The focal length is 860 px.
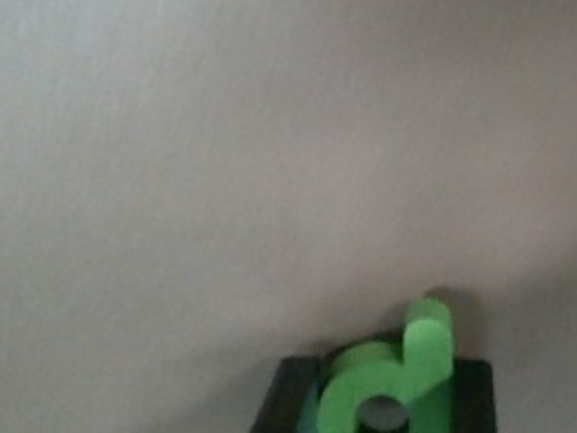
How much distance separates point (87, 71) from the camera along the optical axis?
0.16 meters

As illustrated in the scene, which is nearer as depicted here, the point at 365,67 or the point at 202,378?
the point at 365,67

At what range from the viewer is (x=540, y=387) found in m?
0.16

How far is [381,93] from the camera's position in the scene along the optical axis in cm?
15.0

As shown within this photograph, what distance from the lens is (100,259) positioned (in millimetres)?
171

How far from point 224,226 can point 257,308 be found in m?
0.02

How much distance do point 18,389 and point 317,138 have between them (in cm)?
7.9

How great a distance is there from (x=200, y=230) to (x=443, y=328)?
0.05m

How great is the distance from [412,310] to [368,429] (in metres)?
0.03

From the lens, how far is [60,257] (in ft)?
0.56

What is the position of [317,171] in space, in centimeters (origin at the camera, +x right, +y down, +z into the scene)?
(0.5, -0.8, 15.7)

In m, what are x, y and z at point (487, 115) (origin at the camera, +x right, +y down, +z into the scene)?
(0.035, -0.018, 0.147)

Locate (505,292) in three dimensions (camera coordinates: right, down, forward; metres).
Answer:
(0.040, 0.014, 0.158)

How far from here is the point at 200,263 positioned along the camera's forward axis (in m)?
0.17

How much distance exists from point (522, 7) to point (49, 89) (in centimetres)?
8.5

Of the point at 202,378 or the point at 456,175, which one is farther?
the point at 202,378

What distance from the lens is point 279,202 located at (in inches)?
6.30

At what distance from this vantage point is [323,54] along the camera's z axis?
14.9 cm

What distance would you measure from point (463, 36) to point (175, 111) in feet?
0.17

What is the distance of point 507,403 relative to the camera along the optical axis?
0.17 meters
